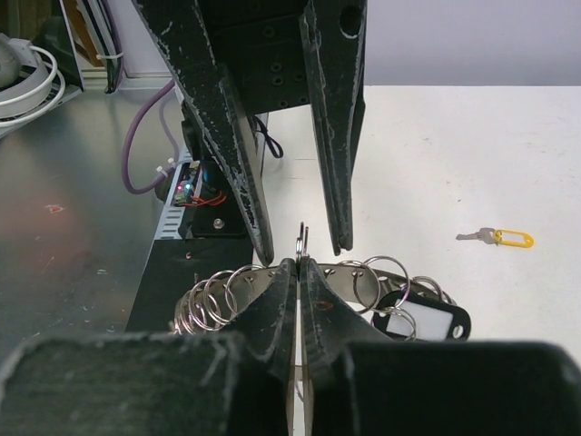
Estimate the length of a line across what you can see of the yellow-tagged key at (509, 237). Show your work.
True span ≈ 4.9 cm
Edges: (493, 235), (533, 241)
Span in the image = √((533 - 493)² + (241 - 235)²) = 40 px
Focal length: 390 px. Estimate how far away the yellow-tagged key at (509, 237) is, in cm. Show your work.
Depth = focal length × true span / span in the image = 390 × 4.9 / 40 = 47.8 cm
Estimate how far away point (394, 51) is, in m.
0.757
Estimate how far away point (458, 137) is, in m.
0.618
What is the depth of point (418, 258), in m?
0.468
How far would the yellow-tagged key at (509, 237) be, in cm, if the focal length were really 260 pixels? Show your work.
Depth = focal length × true span / span in the image = 260 × 4.9 / 40 = 31.9 cm
